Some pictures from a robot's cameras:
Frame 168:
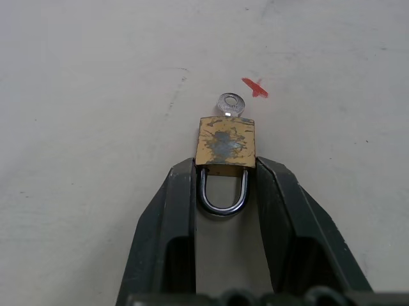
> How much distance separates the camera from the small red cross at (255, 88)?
0.119 m
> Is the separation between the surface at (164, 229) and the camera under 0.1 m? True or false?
True
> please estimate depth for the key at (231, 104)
0.110 m
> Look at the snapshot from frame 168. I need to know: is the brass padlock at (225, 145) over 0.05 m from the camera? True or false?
True
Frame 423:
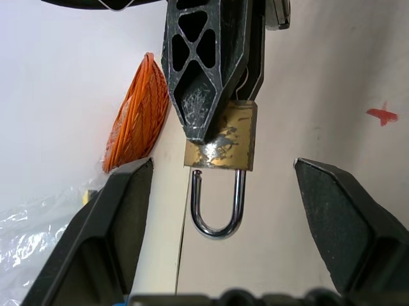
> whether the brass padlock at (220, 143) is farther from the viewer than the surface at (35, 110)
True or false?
False
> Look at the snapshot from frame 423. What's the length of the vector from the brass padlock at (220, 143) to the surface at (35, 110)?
0.652 m
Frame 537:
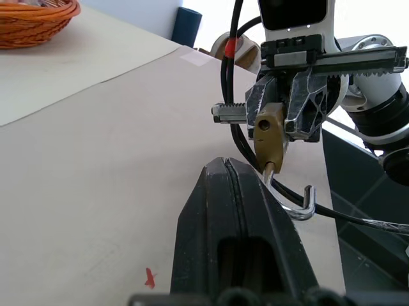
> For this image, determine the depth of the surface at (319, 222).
0.269 m
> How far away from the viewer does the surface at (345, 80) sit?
0.170 m
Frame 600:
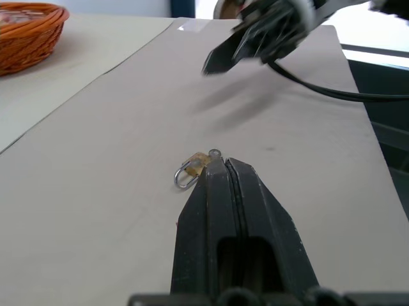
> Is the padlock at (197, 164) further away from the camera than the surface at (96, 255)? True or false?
True
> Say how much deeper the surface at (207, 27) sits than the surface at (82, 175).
0.331 m
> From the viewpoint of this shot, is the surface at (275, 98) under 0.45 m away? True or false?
True
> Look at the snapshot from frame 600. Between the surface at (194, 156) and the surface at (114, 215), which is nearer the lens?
The surface at (114, 215)
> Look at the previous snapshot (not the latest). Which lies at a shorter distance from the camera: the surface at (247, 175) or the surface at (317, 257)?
The surface at (247, 175)
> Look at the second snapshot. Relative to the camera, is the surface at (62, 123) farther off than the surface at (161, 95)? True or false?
True
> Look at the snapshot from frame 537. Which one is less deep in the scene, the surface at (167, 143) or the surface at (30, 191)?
The surface at (30, 191)
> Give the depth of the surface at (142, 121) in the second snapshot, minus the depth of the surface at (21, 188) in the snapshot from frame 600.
0.233 m
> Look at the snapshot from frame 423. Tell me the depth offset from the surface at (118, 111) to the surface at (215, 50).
-0.579 m
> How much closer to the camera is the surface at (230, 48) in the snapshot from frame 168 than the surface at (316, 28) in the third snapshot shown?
0.027 m
